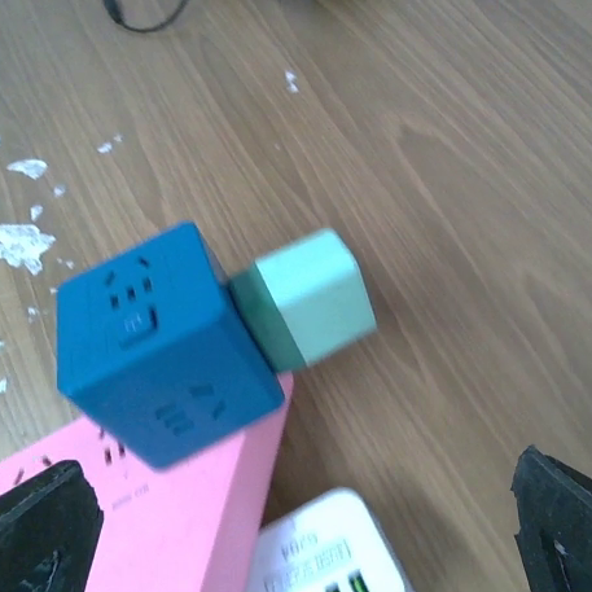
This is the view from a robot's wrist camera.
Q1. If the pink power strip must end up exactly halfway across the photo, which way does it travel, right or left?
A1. Right.

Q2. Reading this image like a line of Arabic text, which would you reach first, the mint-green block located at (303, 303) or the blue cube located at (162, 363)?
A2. The mint-green block.

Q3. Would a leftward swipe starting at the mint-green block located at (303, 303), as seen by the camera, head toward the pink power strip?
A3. Yes.

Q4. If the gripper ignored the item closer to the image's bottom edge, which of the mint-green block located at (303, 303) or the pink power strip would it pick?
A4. The mint-green block.

